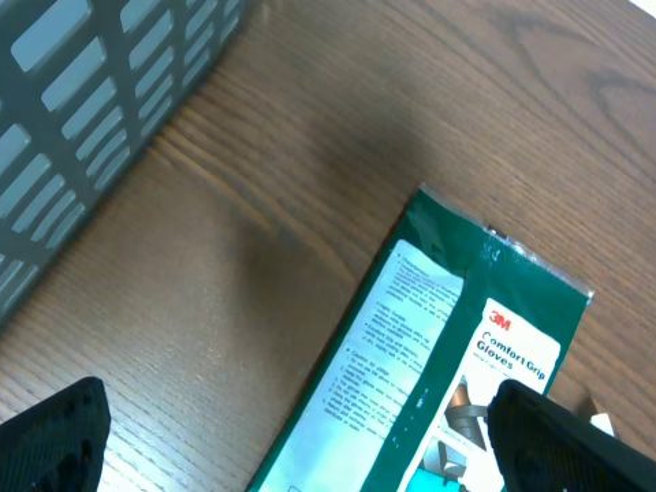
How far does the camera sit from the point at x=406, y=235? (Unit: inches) Approximately 11.8 inches.
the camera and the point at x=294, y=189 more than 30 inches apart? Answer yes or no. No.
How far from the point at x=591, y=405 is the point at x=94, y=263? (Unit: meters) Approximately 0.335 meters.
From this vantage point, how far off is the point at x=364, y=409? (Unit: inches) Approximately 10.1 inches.
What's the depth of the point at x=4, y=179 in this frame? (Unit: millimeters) Approximately 131 millimeters.
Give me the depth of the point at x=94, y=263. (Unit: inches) Approximately 10.0 inches.
